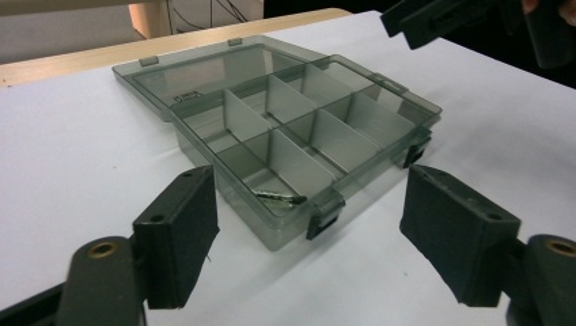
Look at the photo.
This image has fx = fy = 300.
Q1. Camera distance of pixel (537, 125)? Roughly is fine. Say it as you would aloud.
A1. Fourteen inches.

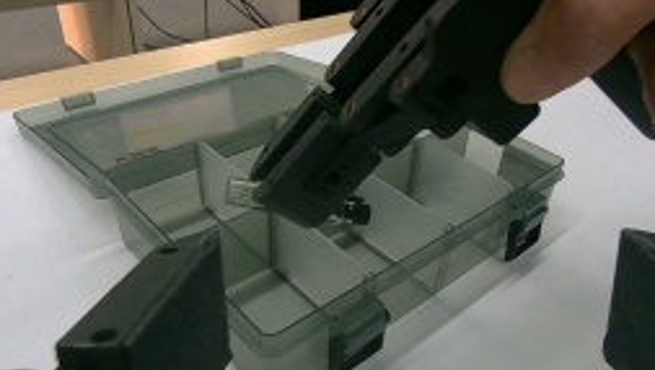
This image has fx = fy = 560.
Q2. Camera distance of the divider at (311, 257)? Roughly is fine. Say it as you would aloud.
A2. Ten inches.

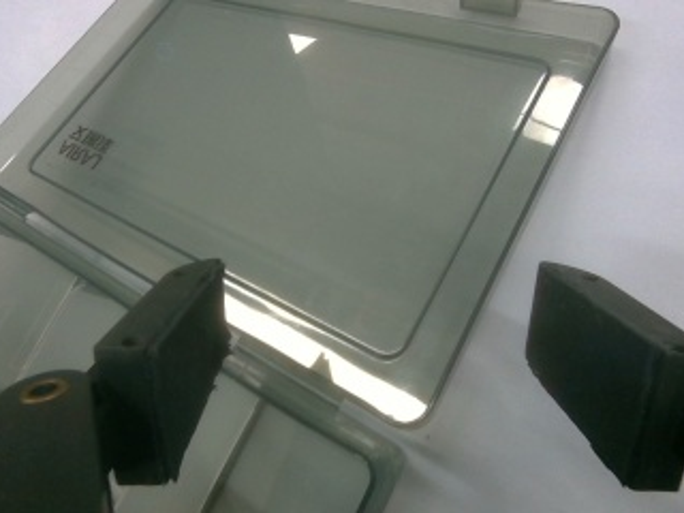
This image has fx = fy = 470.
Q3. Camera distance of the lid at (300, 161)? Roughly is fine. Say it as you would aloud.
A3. Seven inches.

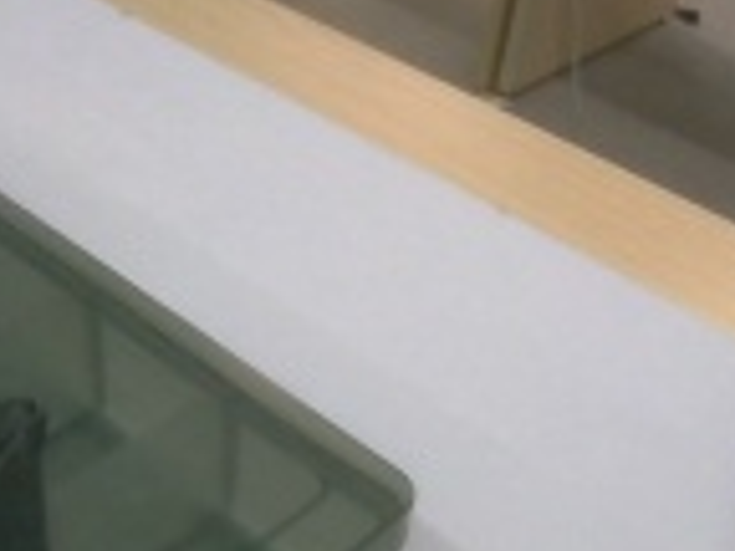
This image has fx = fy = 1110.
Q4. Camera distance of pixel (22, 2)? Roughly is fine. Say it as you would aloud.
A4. Nineteen inches.

